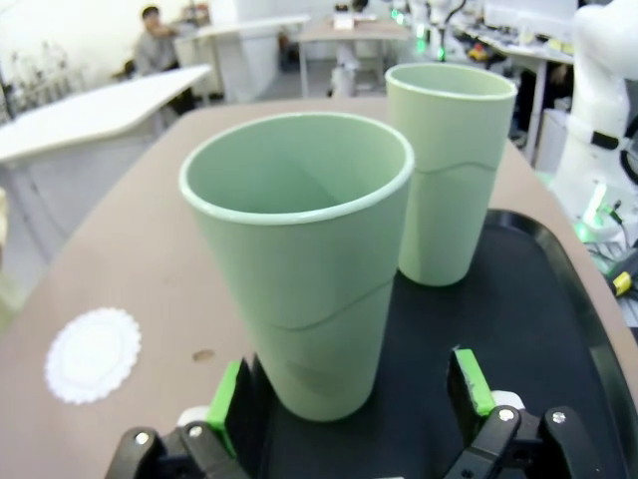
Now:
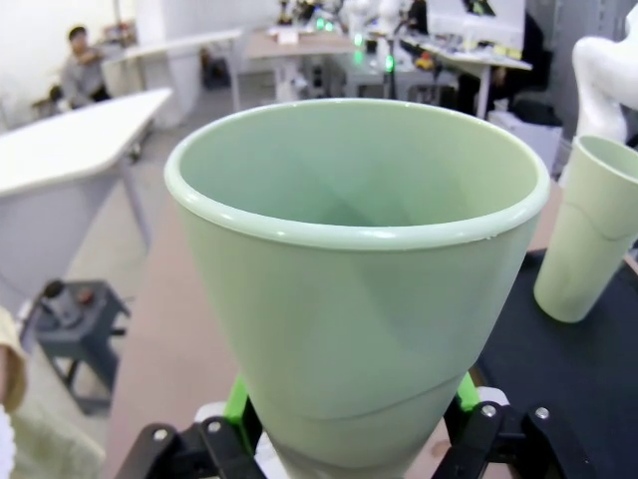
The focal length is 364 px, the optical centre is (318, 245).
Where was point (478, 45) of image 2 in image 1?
[536, 39]
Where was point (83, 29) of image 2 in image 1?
[156, 9]
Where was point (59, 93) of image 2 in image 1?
[132, 67]
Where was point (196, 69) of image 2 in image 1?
[273, 50]
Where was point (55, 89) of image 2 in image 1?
[129, 63]
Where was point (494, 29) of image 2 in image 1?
[548, 22]
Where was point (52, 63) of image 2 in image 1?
[127, 38]
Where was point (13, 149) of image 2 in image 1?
[67, 113]
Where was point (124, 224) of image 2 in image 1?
hidden
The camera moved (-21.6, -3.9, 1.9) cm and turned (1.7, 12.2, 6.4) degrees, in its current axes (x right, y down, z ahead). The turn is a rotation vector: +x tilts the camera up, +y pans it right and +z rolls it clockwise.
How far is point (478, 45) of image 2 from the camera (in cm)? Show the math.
Same point in image 1: (536, 39)
Lens distortion: too large to triangulate
Depth by eye ~ 173.0 cm
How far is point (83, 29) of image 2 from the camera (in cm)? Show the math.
Same point in image 1: (156, 9)
Lens distortion: too large to triangulate
Depth by eye ~ 216.5 cm
